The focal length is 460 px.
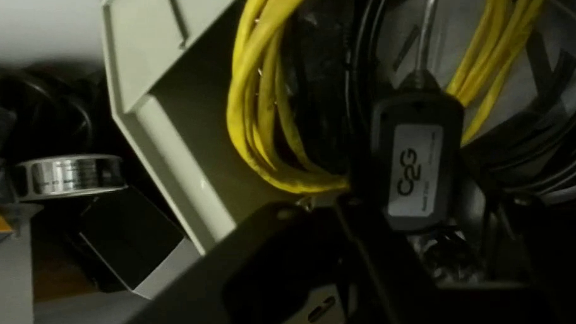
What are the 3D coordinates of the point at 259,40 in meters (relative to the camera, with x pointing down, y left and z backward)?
(-0.039, 0.009, -0.149)

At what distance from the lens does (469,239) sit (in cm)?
14.1

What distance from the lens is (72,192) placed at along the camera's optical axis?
0.913 ft

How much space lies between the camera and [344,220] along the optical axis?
4.61 inches

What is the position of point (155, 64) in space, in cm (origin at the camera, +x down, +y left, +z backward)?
(-3.8, 5.2, -18.7)

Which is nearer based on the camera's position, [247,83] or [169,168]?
[247,83]

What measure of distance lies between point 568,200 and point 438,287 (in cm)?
16.0

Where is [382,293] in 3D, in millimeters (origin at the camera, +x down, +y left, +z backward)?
(24, -17, -83)

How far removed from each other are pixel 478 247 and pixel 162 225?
0.22m

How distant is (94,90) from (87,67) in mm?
24

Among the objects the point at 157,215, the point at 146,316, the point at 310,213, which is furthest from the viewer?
the point at 157,215

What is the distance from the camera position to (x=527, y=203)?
0.12 meters

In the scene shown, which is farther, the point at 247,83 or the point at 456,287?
the point at 247,83

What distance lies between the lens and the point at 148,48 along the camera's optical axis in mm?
191

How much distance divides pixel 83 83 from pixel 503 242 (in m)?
0.27

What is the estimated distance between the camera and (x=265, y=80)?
0.17 metres

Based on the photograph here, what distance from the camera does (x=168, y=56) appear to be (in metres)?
0.18

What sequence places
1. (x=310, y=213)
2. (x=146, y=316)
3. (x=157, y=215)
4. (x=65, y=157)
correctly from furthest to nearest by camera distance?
(x=157, y=215) > (x=65, y=157) > (x=310, y=213) > (x=146, y=316)

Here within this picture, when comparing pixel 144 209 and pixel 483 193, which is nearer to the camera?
pixel 483 193

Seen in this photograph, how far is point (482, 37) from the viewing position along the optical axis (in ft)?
0.58

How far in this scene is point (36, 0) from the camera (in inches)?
9.86

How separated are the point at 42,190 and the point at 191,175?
5.20 inches

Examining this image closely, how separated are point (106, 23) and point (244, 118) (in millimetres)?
86
